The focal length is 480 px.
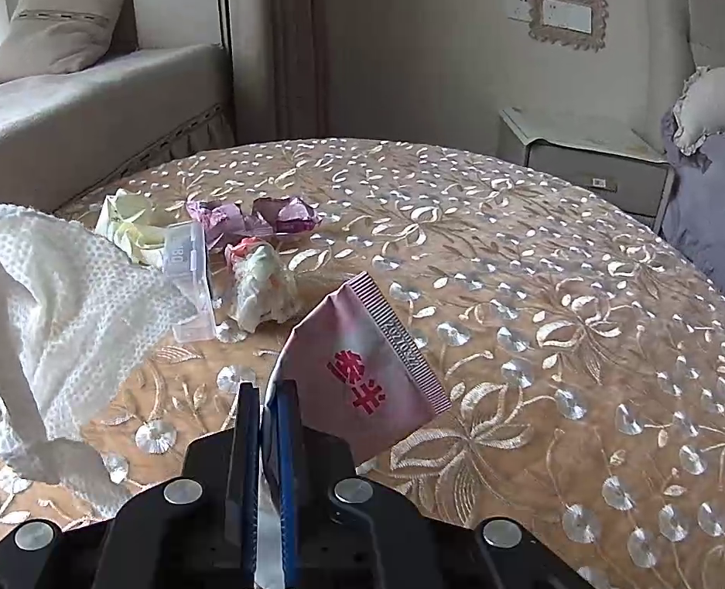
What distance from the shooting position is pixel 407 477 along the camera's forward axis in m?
0.24

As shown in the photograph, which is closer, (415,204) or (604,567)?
(604,567)

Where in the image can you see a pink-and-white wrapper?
(367, 372)

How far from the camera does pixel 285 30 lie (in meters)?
0.97

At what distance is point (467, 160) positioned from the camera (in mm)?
649

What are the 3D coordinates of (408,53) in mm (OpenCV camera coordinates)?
(173, -744, 1357)

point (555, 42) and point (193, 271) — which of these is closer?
point (193, 271)

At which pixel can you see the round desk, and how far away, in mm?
(541, 318), 360 mm

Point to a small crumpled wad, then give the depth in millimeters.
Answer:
(262, 283), 313 millimeters

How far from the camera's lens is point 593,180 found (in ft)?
3.79

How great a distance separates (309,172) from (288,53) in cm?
58.4

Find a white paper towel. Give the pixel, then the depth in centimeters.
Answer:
(53, 303), 14.2 centimeters

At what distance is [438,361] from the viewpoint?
317 millimetres

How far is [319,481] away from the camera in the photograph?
8.6 cm

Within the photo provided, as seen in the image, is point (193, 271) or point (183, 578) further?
point (193, 271)

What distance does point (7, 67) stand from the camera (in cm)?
83.3

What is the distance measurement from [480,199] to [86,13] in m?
1.04

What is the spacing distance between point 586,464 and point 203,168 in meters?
0.55

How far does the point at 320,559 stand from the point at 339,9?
151.8 centimetres

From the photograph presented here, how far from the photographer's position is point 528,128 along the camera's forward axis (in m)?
1.22

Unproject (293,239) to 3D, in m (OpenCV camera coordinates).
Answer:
(-0.064, -0.052, 0.443)
